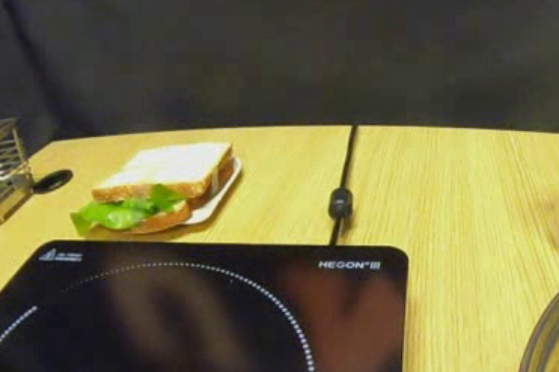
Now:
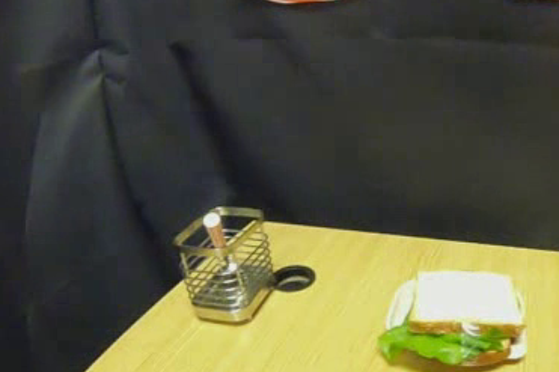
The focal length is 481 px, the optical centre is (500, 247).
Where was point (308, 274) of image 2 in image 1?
[67, 176]
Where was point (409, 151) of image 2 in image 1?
[181, 54]
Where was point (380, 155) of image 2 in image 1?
[159, 64]
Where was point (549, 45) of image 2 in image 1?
out of view
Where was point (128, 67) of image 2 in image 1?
out of view
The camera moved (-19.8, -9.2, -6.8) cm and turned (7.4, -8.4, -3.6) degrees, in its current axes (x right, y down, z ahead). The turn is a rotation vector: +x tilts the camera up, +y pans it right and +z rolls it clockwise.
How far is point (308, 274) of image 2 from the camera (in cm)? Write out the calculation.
Same point in image 1: (67, 176)
Lens distortion: too large to triangulate
Depth by eye ≈ 54.2 cm
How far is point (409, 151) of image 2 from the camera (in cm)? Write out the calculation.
Same point in image 1: (181, 54)
Lens distortion: too large to triangulate
Depth by eye ≈ 63.6 cm
